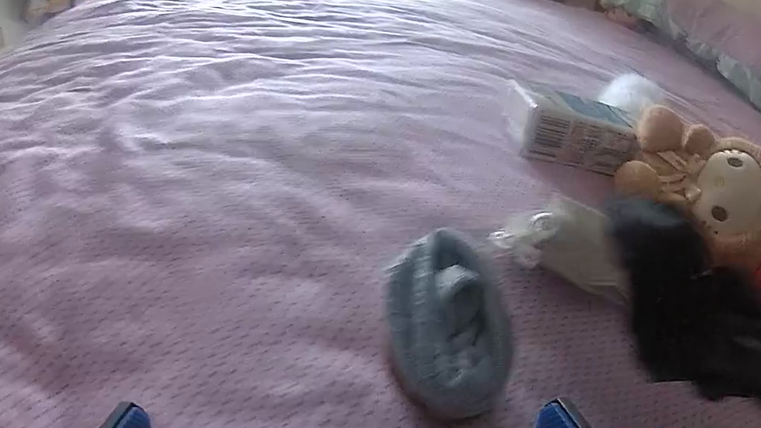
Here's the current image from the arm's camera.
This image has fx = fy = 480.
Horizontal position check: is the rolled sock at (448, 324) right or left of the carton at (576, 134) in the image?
left
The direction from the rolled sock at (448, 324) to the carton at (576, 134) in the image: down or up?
up
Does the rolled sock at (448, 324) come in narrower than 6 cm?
yes
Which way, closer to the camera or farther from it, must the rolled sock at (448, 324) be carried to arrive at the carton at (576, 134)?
farther
